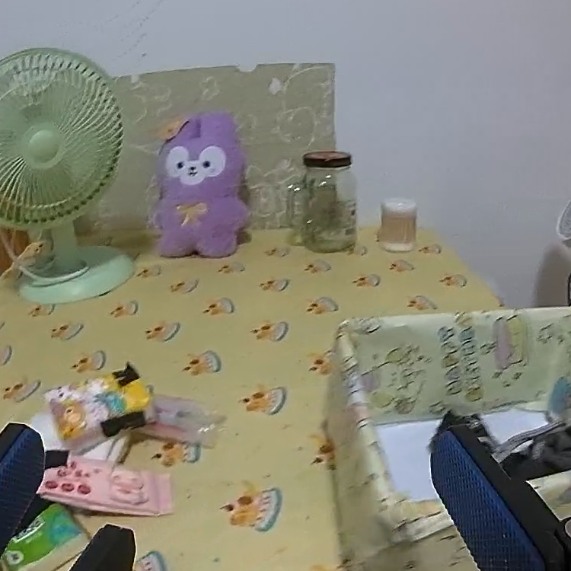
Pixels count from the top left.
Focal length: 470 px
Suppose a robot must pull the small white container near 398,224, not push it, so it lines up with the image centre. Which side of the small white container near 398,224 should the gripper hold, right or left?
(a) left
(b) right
a
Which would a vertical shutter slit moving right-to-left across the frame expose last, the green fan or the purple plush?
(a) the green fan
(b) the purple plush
a
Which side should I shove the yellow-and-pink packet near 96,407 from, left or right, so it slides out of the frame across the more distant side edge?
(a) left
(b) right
a
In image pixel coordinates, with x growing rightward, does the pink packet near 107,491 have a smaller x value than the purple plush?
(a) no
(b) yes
b
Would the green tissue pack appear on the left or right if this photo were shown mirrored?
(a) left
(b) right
b
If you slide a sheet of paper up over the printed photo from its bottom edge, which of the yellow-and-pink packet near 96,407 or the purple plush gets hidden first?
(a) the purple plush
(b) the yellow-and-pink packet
b
